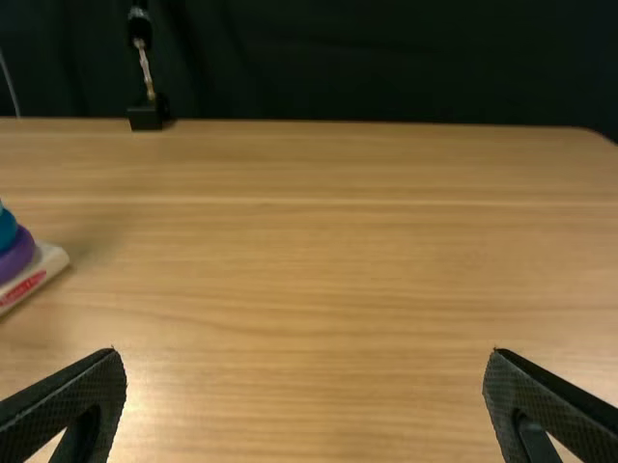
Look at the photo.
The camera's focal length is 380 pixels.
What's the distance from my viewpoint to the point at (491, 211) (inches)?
About 16.0 inches
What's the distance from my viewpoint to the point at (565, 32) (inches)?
About 23.1 inches
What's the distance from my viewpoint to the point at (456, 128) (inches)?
About 23.2 inches
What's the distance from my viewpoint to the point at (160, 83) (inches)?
About 27.0 inches
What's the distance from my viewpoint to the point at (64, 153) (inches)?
About 19.6 inches
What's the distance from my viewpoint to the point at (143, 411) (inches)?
About 8.9 inches
